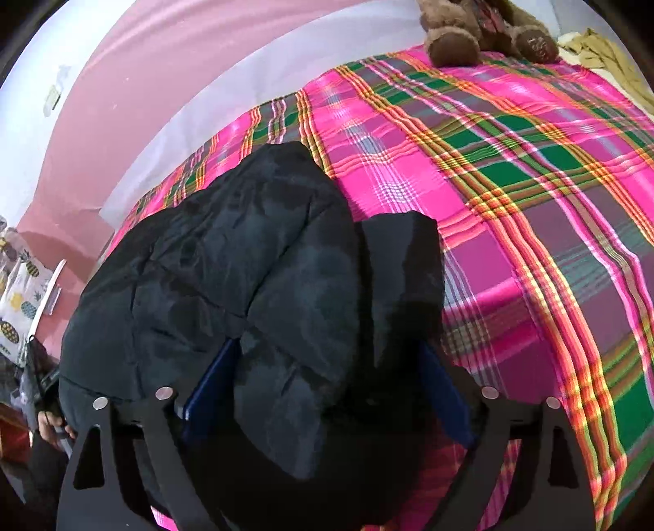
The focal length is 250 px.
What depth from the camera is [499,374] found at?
98 mm

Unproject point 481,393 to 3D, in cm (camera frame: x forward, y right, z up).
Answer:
(6.2, 5.0, -3.8)

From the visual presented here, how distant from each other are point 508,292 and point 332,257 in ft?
0.33

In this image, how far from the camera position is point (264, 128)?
471 millimetres

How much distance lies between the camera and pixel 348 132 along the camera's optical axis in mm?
302

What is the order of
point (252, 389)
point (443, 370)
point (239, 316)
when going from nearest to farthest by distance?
point (443, 370) < point (252, 389) < point (239, 316)

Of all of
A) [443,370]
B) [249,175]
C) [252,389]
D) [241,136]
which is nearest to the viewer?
[443,370]

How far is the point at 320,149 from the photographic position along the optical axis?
0.30m

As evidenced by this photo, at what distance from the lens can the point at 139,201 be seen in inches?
28.84

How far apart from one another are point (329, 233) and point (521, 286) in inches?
4.48

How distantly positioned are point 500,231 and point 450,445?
0.427 ft

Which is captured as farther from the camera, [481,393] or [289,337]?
[289,337]

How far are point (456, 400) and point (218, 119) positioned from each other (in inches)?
32.60

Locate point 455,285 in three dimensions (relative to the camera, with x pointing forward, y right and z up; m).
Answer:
(0.134, 0.077, -0.007)

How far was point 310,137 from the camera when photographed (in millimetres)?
337

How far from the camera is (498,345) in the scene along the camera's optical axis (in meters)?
0.10

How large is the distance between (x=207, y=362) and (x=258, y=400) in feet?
0.10

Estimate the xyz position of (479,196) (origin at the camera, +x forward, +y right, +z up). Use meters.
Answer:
(0.155, 0.115, 0.058)

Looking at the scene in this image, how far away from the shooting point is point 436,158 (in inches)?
7.88

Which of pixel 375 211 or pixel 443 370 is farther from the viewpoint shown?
pixel 375 211

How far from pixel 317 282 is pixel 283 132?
0.41 m

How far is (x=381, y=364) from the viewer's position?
101 millimetres

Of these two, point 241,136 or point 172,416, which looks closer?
point 172,416
